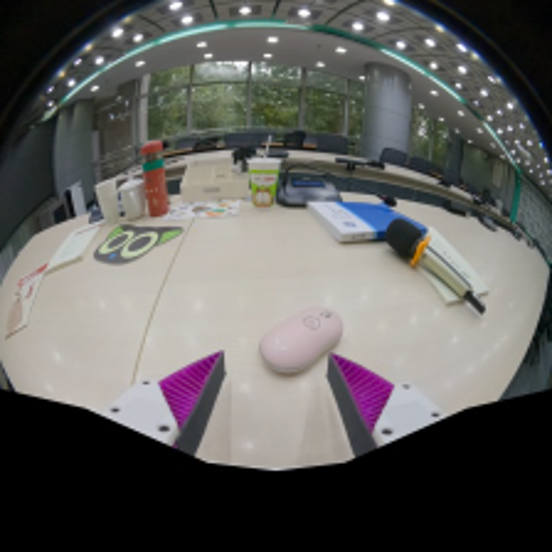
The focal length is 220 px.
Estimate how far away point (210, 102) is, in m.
3.499
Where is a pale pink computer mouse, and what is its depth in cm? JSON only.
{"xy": [296, 343], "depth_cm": 20.5}
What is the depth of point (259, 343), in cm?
21.7
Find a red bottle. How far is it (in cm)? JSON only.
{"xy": [154, 168], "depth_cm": 45.4}
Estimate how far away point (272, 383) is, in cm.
19.8
